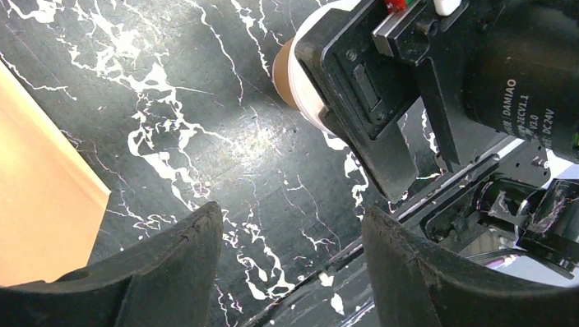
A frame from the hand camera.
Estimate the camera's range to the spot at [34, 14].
0.249 metres
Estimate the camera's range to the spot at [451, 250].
0.429 metres
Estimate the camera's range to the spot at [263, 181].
0.333 metres
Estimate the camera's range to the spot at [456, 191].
0.419 metres
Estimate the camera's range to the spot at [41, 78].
0.258 metres
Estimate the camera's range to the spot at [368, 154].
0.147 metres
